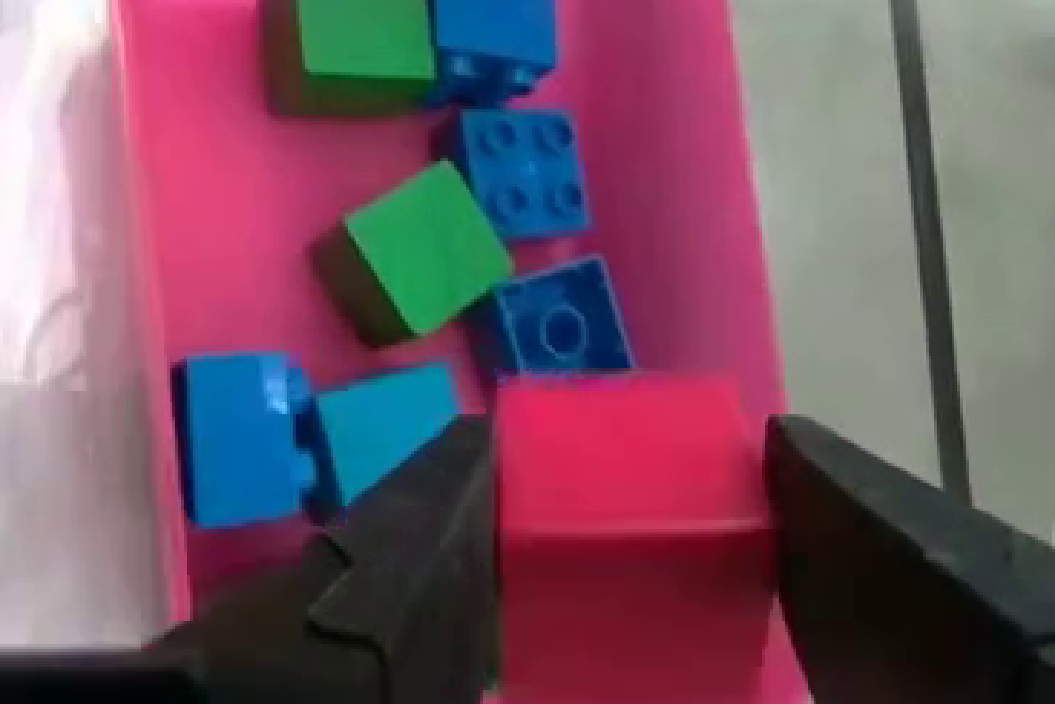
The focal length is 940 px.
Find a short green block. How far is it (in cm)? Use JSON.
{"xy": [349, 56], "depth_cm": 19.9}
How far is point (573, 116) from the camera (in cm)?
24.0
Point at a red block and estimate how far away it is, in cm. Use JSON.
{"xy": [636, 527], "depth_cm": 9.4}
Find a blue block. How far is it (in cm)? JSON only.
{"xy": [240, 392], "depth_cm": 18.0}
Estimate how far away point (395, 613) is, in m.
0.063
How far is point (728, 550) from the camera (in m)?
0.095
